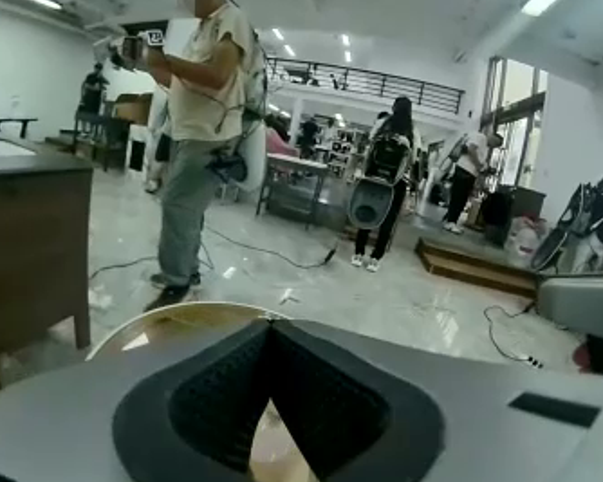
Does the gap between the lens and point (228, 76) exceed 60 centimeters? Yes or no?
yes

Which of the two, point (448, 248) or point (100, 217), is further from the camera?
point (448, 248)

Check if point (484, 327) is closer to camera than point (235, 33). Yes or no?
no

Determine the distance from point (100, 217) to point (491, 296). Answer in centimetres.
367 centimeters

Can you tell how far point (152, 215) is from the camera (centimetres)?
235 centimeters

